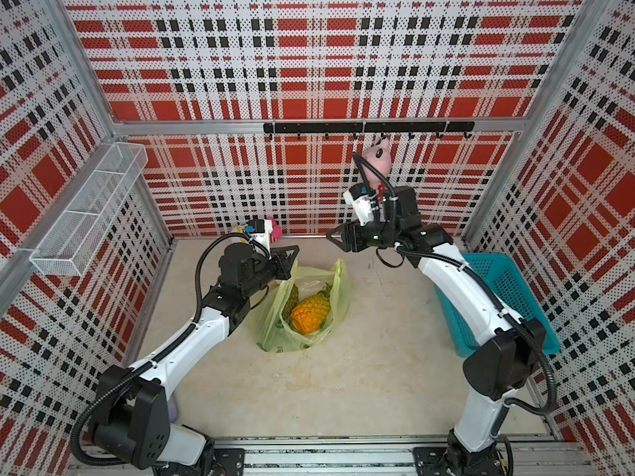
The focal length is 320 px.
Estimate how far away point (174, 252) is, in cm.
121.5
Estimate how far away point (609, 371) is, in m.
0.699
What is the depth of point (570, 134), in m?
0.797
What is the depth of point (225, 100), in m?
0.874
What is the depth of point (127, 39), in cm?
76.5
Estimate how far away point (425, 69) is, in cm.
82.0
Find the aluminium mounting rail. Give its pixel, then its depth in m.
(282, 475), 0.748 m
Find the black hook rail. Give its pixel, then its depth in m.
(382, 127), 0.903 m
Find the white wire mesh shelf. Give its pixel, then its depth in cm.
(70, 246), 69.8 cm
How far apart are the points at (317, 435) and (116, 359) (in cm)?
63.2
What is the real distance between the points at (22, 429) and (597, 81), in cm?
144.2
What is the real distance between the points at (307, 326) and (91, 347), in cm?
57.8
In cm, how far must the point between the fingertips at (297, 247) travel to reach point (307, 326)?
25.1
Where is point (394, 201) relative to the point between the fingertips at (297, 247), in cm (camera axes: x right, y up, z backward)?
19.5, 8.1, 16.7
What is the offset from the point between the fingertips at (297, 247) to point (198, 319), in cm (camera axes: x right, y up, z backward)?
-17.0, -14.2, 22.9
